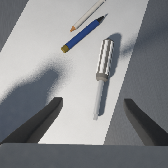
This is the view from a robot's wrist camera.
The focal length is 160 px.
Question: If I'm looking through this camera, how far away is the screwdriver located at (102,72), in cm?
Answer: About 24.1 cm.

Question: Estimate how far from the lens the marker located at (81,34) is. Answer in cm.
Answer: Somewhere near 26.5 cm.

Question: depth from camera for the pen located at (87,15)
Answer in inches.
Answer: The depth is 10.9 in.

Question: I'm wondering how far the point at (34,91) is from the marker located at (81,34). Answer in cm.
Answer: 12.1 cm or so.

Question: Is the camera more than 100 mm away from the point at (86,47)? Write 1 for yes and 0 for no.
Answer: 1

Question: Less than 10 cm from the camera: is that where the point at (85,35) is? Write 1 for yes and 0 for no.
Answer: 0

